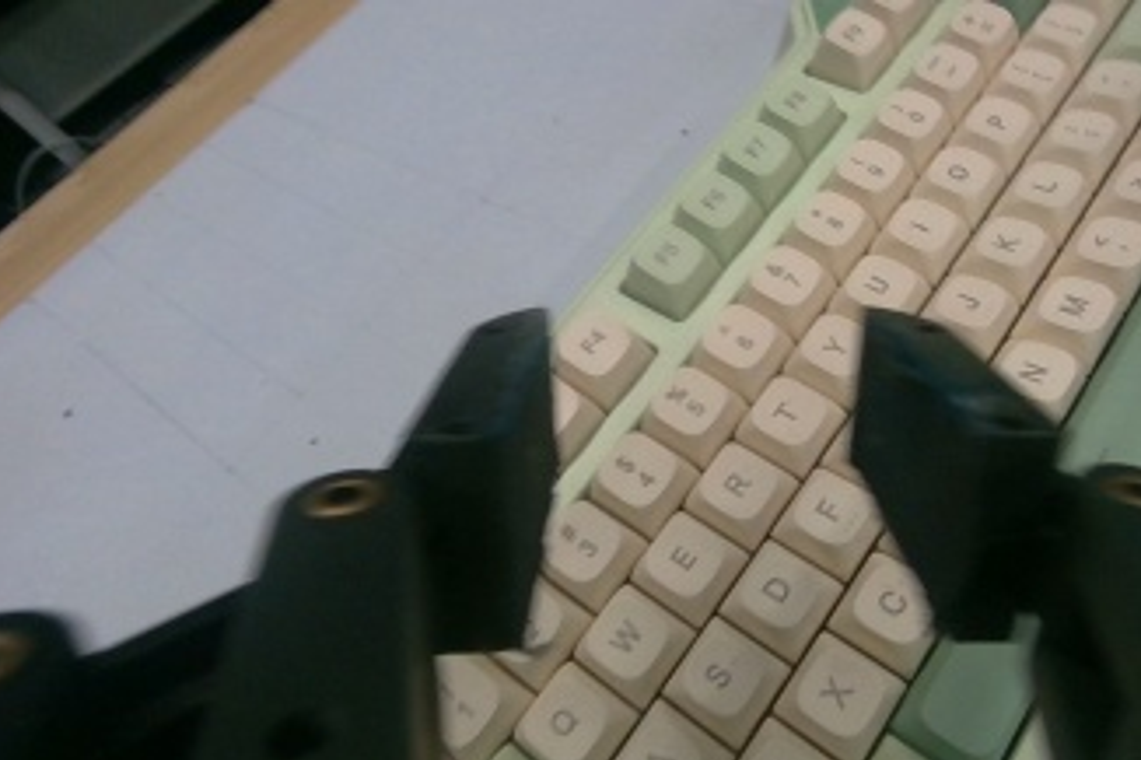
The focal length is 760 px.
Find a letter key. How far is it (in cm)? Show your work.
Location: (747, 509)
Edges: (709, 472), (776, 517)
Size in pixels = √((776 − 709)² + (517 − 472)²) = 81 px
Real size ≈ 1.6 cm
Depth = focal length × real size ÷ size in pixels = 760 × 1.6 ÷ 81 = 15.0 cm
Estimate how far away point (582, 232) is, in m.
0.24
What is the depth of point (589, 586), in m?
0.15
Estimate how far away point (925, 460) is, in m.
0.09
